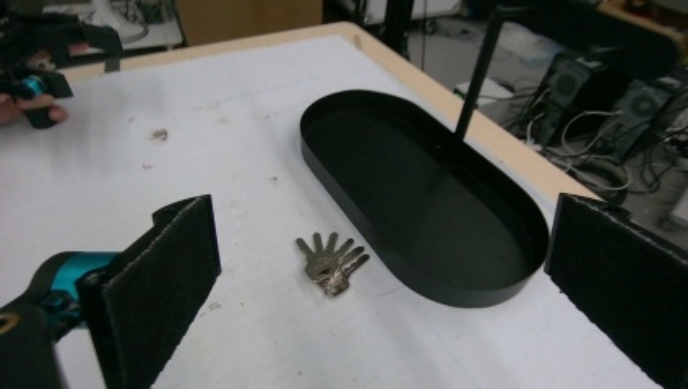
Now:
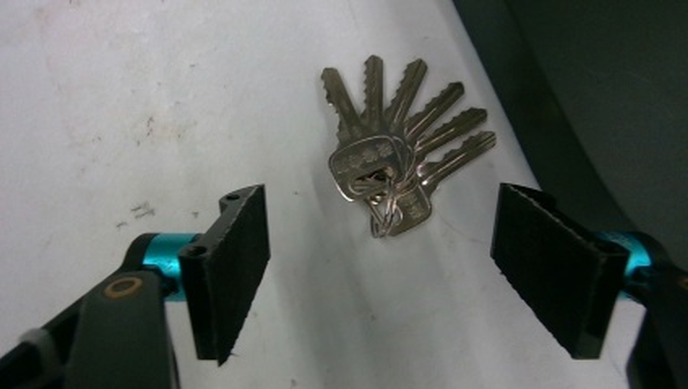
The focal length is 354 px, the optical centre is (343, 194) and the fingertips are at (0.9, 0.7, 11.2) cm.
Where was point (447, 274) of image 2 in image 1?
[361, 309]
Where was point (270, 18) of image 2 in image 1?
[270, 223]
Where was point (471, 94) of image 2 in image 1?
[357, 242]
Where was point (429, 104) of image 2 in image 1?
[341, 247]
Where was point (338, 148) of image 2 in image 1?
[307, 264]
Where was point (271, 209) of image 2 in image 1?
[279, 296]
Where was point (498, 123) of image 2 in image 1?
[370, 252]
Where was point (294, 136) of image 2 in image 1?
[286, 265]
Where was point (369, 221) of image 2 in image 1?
[324, 292]
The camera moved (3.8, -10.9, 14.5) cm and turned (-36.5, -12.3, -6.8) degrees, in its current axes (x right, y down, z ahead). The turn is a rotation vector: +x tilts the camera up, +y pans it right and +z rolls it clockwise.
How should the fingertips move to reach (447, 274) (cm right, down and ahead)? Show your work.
Same point in image 1: (361, 309)
Lens distortion: small
Corrected for the turn = (361, 309) rotated by (36.5, 12.3, 6.8) degrees = (442, 81)
Disparity in y = 81 - 274 = -193 px
Pixels from centre = 81 - 194 = -113 px
Depth = (focal length × move down - pixels from centre × move ahead) / disparity = (354 × (-10.9) - (-113) × 14.5) / (-193) = (-3858.6 - (-1638.5)) / (-193) = -2220.1 / (-193) = 11.5 cm
Right of the camera = (x - centre x) × depth / focal length = (447 - 343) × 11.5 / 354 = 3.4 cm
Down from the camera = (y - centre y) × depth / focal length = (274 - 194) × 11.5 / 354 = 2.6 cm
From the fingertips = (right, down, depth) - fingertips = (3.4, 2.6, 11.5) - (0.9, 0.7, 11.2) = (2.5, 1.9, 0.3) cm
Between the fingers? no
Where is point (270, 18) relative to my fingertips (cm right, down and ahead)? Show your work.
Same point in image 1: (270, 223)
Lens distortion: small
Corrected for the turn = (270, 223) rotated by (36.5, 12.3, 6.8) degrees = (356, -30)
Disparity in x = 356 - 270 = 86 px
Pixels from centre = 356 - 343 = 13 px
Depth = (focal length × move right - pixels from centre × move ahead) / disparity = (354 × 3.8 - 13 × 14.5) / 86 = (1345.2 - 188.5) / 86 = 1156.7 / 86 = 13.5 cm
Right of the camera = (x - centre x) × depth / focal length = (270 - 343) × 13.5 / 354 = -2.8 cm
Down from the camera = (y - centre y) × depth / focal length = (18 - 194) × 13.5 / 354 = -6.7 cm
From the fingertips = (right, down, depth) - fingertips = (-2.8, -6.7, 13.5) - (0.9, 0.7, 11.2) = (-3.7, -7.4, 2.3) cm
Between the fingers? no
